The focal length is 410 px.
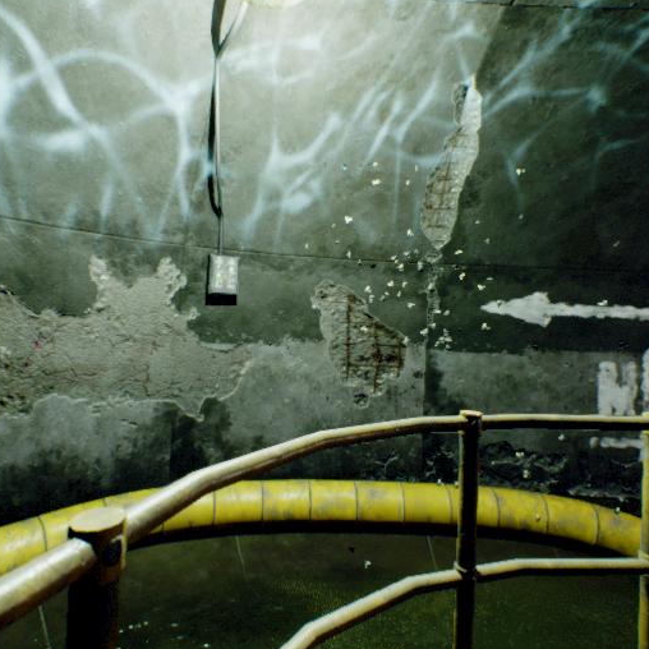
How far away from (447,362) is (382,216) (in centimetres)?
178

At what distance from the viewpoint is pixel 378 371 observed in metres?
4.64

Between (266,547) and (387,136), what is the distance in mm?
4115

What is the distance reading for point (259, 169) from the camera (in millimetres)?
3890

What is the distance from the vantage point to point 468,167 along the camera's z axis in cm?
408

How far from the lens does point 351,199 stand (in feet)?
13.9

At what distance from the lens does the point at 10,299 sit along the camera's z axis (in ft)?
10.5

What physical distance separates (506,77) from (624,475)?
4.39 metres

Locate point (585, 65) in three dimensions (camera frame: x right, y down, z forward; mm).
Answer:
(2110, -2102, 3329)

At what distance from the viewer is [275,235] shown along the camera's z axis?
426cm

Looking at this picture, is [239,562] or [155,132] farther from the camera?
[239,562]

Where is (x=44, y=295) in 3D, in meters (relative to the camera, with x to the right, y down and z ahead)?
(-2.38, -0.25, 3.39)

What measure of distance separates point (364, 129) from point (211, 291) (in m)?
2.12

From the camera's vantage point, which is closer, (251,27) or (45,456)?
(251,27)

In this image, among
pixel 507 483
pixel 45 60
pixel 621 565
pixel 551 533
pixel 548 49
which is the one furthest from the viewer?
pixel 507 483

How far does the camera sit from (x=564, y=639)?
3.32 metres

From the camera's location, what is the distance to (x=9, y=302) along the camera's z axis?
10.5 ft

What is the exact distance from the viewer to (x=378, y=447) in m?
4.65

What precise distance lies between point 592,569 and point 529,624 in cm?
266

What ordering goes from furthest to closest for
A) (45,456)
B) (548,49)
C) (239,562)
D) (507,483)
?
(507,483), (239,562), (45,456), (548,49)

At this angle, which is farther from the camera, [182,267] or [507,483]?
[507,483]

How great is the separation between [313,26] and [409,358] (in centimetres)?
326

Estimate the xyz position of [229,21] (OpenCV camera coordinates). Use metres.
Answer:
(-0.69, -2.20, 2.89)
